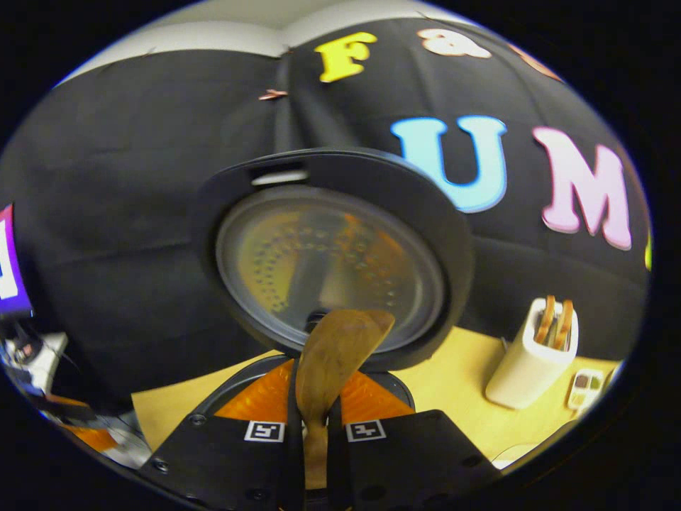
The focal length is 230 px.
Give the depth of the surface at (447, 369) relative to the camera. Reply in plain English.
The depth is 410mm.
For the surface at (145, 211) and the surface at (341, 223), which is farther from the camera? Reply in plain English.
The surface at (145, 211) is more distant.
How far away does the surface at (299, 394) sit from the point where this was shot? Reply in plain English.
The camera is 85mm from the surface at (299, 394).
